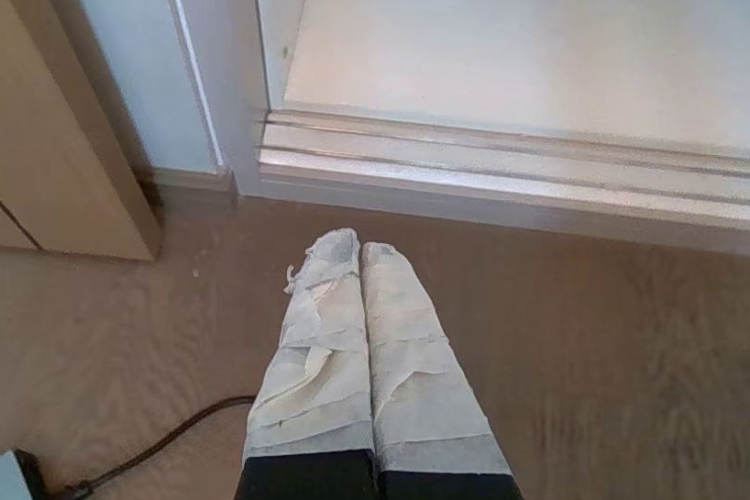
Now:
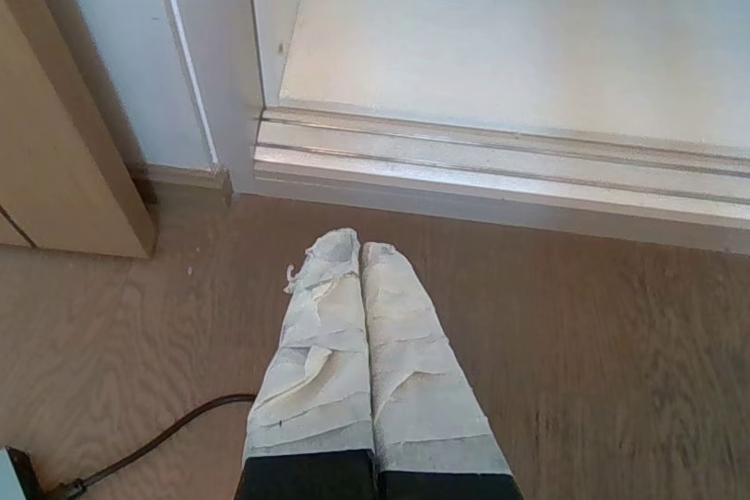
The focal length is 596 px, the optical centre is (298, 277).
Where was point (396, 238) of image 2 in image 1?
[399, 239]
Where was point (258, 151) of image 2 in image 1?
[263, 154]
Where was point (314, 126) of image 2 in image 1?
[319, 128]
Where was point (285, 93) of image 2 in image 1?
[290, 96]
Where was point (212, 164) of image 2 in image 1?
[217, 167]
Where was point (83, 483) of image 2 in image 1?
[90, 485]
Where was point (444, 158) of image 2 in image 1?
[449, 160]
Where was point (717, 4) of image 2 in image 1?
[722, 5]
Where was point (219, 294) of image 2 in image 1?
[225, 297]
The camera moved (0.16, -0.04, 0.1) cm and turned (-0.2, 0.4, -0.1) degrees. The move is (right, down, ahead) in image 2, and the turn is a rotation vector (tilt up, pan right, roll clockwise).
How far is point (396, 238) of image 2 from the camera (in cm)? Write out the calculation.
Same point in image 1: (399, 239)
Lens distortion: small
Without the rotation = (399, 239) rotated by (0.2, -0.4, 0.1) degrees = (395, 237)
Disparity in x = 395 - 396 = -1 px, too small to triangulate
Depth ~ 77.9 cm
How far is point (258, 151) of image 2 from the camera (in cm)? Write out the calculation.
Same point in image 1: (263, 154)
Lens distortion: small
Without the rotation = (263, 154) rotated by (0.2, -0.4, 0.1) degrees = (259, 152)
Disparity in x = 259 - 258 = 1 px, too small to triangulate
Depth ~ 78.4 cm
